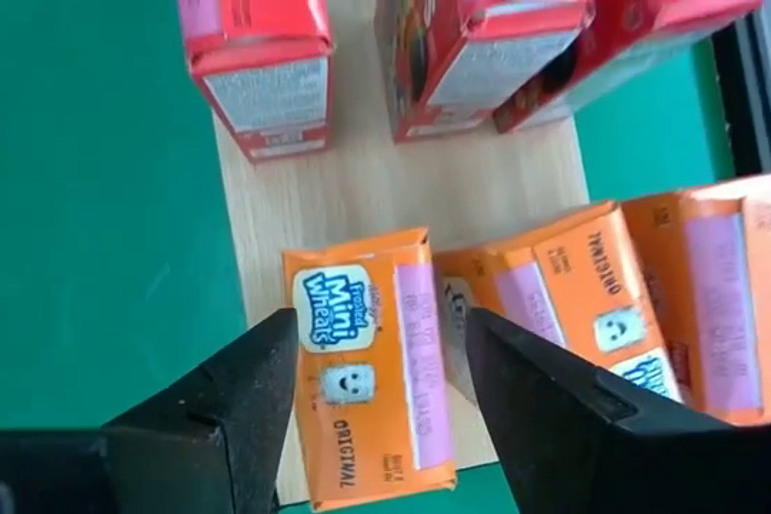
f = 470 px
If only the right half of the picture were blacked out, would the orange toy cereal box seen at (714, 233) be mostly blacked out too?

yes

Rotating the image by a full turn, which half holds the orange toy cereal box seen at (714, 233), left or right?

right

